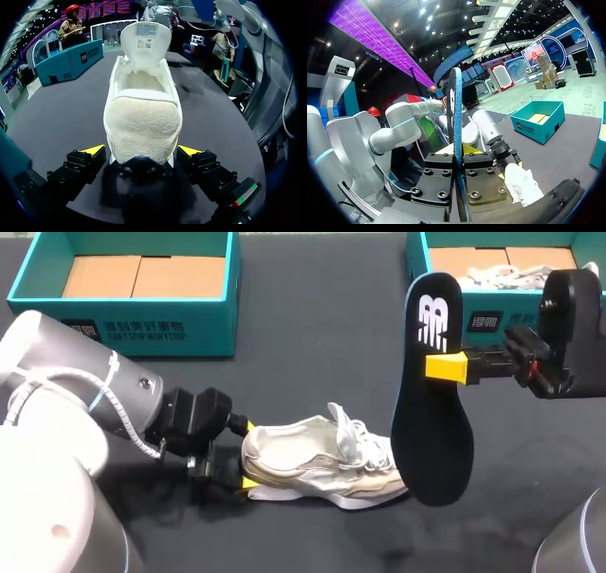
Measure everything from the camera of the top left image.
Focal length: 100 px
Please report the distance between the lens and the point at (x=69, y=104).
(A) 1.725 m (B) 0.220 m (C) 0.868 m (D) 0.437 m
B
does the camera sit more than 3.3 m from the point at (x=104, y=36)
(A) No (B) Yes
B
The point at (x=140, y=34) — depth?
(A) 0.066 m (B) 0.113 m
B
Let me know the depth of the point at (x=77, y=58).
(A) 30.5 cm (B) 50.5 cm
A
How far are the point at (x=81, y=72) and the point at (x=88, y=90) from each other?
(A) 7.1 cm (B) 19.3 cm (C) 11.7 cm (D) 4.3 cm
B
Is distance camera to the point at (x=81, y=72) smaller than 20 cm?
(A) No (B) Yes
A
